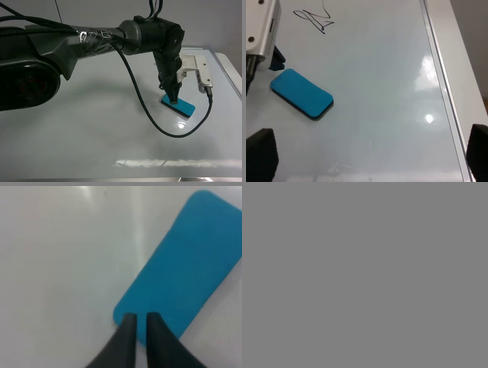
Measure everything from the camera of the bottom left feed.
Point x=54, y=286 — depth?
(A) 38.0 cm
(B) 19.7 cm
B
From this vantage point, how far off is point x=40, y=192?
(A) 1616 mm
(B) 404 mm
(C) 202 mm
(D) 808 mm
C
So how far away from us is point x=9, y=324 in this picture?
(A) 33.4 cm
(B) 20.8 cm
B
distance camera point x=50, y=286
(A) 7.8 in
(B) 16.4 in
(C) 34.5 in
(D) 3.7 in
A
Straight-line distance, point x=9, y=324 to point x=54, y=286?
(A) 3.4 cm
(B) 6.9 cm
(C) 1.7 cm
B
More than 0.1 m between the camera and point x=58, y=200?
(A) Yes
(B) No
A
